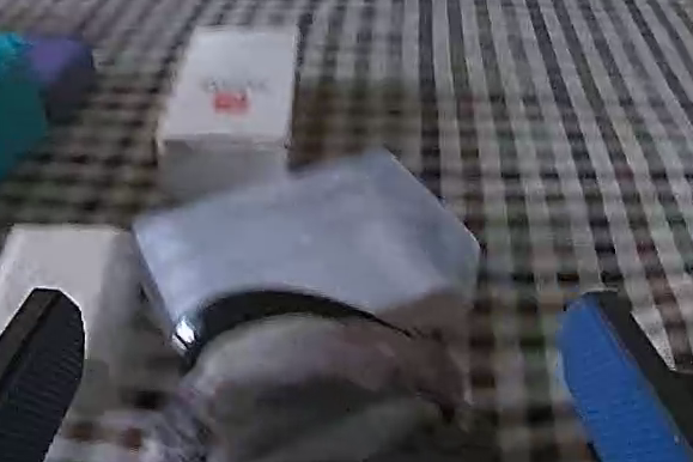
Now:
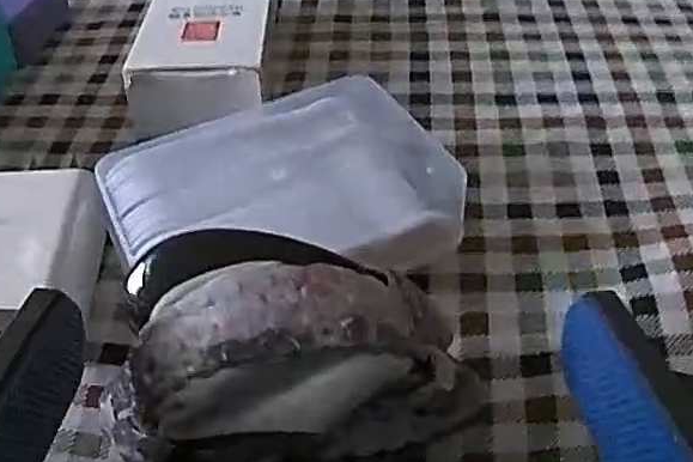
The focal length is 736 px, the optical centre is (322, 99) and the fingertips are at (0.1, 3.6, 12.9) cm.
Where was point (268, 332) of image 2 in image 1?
[312, 382]
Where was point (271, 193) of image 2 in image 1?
[299, 256]
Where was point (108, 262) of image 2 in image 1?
[144, 315]
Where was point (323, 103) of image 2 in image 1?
[344, 175]
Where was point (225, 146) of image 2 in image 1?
[254, 212]
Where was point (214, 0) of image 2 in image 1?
[242, 73]
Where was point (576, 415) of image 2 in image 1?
[577, 454]
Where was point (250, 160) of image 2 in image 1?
[278, 226]
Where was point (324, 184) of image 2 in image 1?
[348, 250]
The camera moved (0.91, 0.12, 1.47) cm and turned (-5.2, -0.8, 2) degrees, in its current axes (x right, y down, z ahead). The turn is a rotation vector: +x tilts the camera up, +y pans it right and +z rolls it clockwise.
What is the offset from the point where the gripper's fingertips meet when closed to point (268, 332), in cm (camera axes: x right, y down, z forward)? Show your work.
Match in image 1: (312, 382)
Lens distortion: significant, but it mostly cancels in the depth
Without the rotation = (312, 382) rotated by (5.2, 0.8, -2) degrees = (331, 308)
Disparity in x = 331 - 268 = 63 px
Pixels from centre = 331 - 322 = 9 px
Depth = (focal length × move right - pixels from centre × move ahead) / disparity = (736 × 0.91 - 9 × 1.47) / 63 = (669.76 - 13.23) / 63 = 656.53 / 63 = 10.4 cm
Right of the camera = (x - centre x) × depth / focal length = (268 - 322) × 10.4 / 736 = -0.8 cm
Down from the camera = (y - centre y) × depth / focal length = (332 - 99) × 10.4 / 736 = 3.3 cm
From the fingertips = (right, down, depth) - fingertips = (-0.8, 3.3, 10.4) - (0.1, 3.6, 12.9) = (-0.9, -0.3, -2.5) cm
Would closing now pinch that exact spot? yes
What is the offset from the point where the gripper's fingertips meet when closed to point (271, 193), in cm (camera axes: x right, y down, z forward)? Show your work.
Match in image 1: (299, 256)
Lens distortion: small
Without the rotation = (299, 256) rotated by (5.2, 0.8, -2) degrees = (314, 188)
Disparity in x = 314 - 271 = 43 px
Pixels from centre = 314 - 322 = -8 px
Depth = (focal length × move right - pixels from centre × move ahead) / disparity = (736 × 0.91 - (-8) × 1.47) / 43 = (669.76 - (-11.76)) / 43 = 681.52 / 43 = 15.8 cm
Right of the camera = (x - centre x) × depth / focal length = (271 - 322) × 15.8 / 736 = -1.1 cm
Down from the camera = (y - centre y) × depth / focal length = (193 - 99) × 15.8 / 736 = 2.0 cm
From the fingertips = (right, down, depth) - fingertips = (-1.1, 2.0, 15.8) - (0.1, 3.6, 12.9) = (-1.2, -1.6, 2.9) cm
Would closing now pinch that exact spot? no
